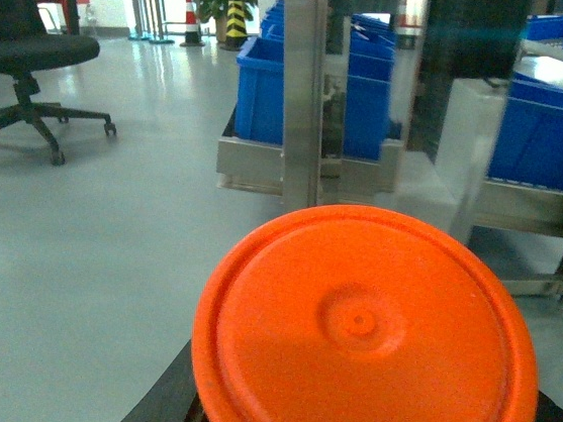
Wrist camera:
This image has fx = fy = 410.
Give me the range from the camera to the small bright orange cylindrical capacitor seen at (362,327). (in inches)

2.4 in.

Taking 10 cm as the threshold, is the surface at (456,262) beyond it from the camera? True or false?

False.

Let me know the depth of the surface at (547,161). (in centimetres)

86.8 cm.

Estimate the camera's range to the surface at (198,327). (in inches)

2.5 in.

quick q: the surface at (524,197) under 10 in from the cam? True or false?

False.

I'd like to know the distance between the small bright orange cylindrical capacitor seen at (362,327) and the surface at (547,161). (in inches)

39.1 in.

